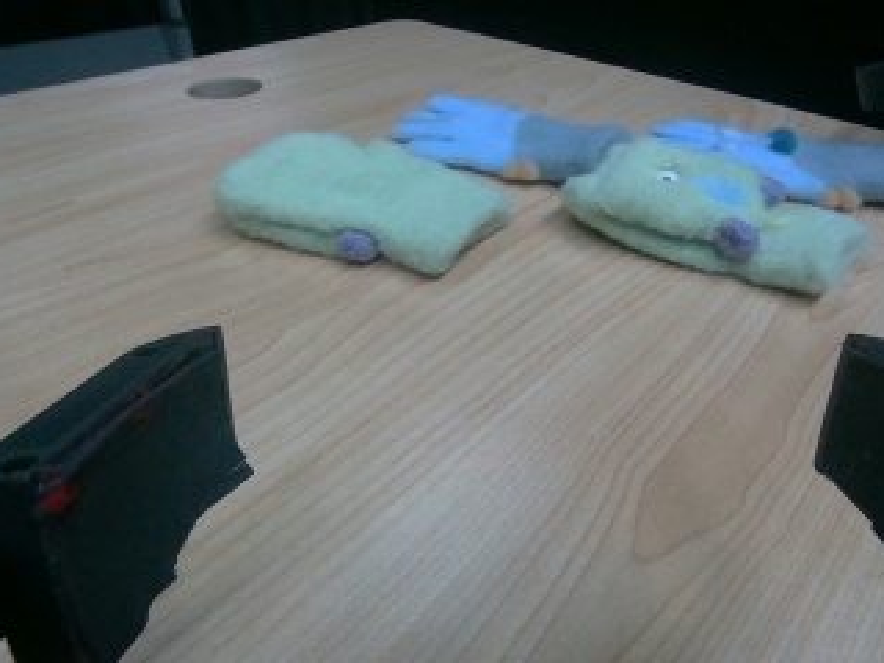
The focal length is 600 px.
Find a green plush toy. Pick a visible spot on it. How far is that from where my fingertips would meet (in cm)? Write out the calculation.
Where the fingertips would meet: at (520, 371), depth ≈ 11.4 cm
Green plush toy: at (686, 205), depth ≈ 23.7 cm
Forward = object depth - fingertip depth = 23.7 - 11.4 = 12.3 cm
Right of the fingertips ≈ 7.6 cm
Down from the fingertips ≈ -5.7 cm
Distance = √(forward² + right² + down²) = √(12.3² + 7.6² + (-5.7)²) = 15.5 cm
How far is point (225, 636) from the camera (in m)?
0.12
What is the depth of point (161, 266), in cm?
23.3
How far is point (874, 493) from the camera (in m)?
0.08
